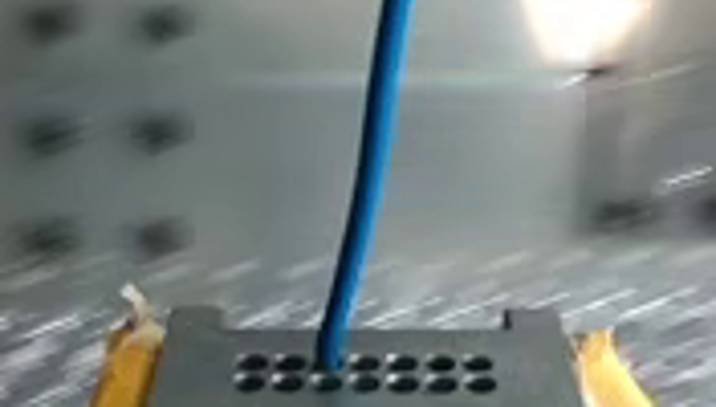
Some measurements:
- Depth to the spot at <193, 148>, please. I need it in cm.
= 34.7
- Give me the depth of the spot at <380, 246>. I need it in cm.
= 36.2
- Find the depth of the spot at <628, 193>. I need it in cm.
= 36.8
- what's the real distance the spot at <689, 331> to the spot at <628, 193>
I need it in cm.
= 5.1
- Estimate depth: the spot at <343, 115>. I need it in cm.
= 35.2
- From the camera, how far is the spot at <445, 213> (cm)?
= 36.3
